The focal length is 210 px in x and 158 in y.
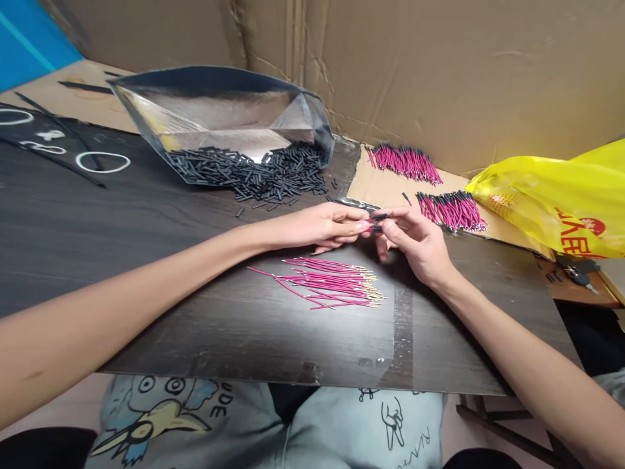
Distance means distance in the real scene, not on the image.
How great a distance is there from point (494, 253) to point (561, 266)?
18.8cm

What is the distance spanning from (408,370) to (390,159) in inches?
17.08

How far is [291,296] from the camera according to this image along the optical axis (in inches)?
9.39

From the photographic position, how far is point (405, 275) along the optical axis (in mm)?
260

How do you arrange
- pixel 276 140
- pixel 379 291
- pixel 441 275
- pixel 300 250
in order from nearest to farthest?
pixel 441 275 → pixel 379 291 → pixel 300 250 → pixel 276 140

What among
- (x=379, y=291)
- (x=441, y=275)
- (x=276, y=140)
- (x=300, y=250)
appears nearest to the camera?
(x=441, y=275)

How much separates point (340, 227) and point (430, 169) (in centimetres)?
30.3

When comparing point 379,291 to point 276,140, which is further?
point 276,140

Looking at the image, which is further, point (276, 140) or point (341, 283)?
point (276, 140)

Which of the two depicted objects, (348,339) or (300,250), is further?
(300,250)

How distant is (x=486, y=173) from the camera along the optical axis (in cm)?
35.5

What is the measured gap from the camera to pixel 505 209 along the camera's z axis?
12.08 inches

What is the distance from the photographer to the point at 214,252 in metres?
0.204

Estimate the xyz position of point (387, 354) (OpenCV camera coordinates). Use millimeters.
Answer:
(78, 168, 205)

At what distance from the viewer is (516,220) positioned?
0.300 meters

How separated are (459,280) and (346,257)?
141mm

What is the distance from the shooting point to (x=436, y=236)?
0.212m

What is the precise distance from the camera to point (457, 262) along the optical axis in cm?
28.1

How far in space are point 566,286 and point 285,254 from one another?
1.648 feet

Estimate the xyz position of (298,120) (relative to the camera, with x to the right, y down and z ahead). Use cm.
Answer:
(-1.9, -23.5, 33.3)

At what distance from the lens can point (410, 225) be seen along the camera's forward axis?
239 millimetres

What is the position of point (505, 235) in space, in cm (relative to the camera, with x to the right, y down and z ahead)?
(35.8, 0.3, 30.9)

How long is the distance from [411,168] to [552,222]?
282 mm
